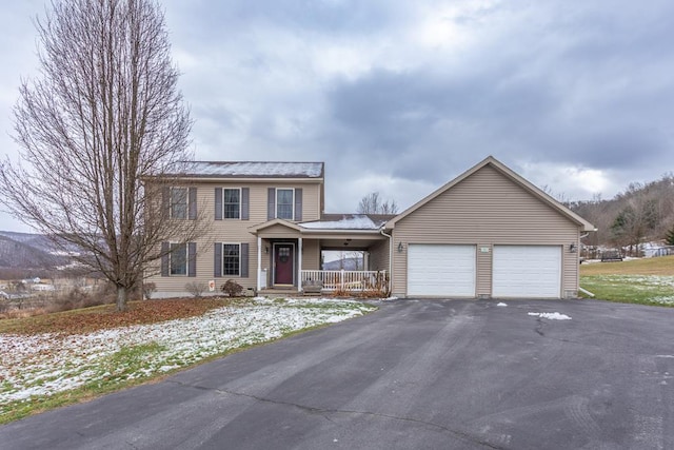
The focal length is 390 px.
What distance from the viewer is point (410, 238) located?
49.4 feet

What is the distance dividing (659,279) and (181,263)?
24.8 metres

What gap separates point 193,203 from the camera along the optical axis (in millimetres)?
17531

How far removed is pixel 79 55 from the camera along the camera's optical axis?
11773 millimetres

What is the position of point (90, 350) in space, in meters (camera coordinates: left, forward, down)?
(4.86, 7.71, 2.47)

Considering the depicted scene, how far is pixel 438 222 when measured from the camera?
15047 millimetres

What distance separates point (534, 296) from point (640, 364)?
365 inches

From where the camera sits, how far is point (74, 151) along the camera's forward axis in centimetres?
1152

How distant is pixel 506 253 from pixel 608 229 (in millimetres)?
66518

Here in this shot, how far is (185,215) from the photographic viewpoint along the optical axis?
1691 cm

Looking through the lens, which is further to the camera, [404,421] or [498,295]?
[498,295]

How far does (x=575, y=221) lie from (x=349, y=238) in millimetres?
8615

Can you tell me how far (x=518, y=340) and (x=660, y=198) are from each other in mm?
80279

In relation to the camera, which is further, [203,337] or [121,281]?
[121,281]

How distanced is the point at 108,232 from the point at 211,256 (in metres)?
5.91

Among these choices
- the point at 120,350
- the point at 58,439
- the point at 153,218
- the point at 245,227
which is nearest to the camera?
the point at 58,439

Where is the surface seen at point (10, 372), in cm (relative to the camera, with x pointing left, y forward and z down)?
(541, 648, 244)

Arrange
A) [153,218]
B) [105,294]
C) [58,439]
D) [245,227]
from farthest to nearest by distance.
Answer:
[105,294] > [245,227] > [153,218] > [58,439]

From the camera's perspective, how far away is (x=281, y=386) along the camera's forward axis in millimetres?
5105

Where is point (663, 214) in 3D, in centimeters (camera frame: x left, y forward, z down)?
(-5353, 6406, -172)

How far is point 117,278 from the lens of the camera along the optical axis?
495 inches

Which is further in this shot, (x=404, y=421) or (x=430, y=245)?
(x=430, y=245)

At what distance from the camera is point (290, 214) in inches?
701
